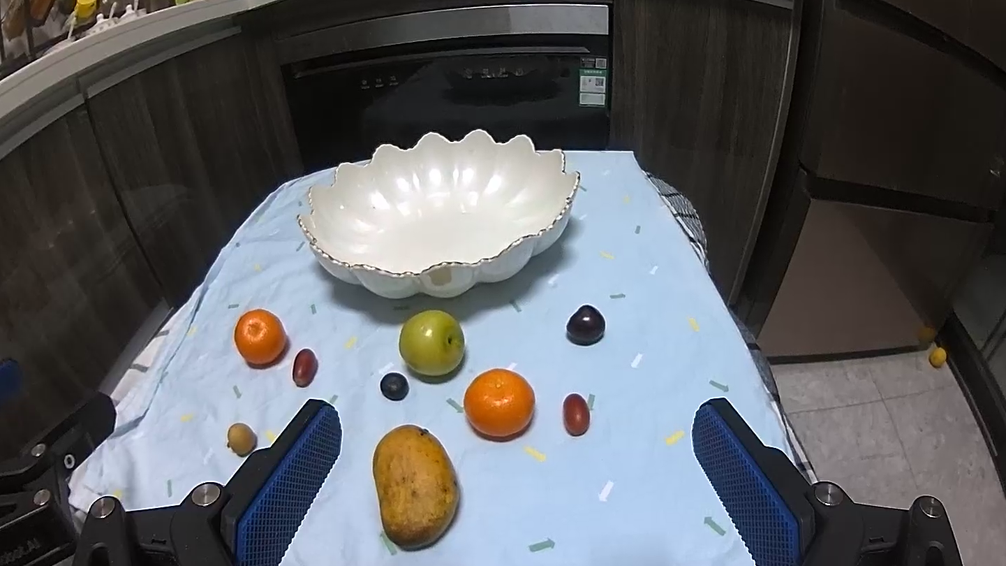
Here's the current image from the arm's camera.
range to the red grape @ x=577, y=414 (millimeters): 265
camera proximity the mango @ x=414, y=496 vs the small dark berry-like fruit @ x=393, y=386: mango
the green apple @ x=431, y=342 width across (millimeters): 48
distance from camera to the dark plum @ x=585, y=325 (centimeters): 32.2
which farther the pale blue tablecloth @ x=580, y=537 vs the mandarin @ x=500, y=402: mandarin
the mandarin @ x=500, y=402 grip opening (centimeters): 4.6
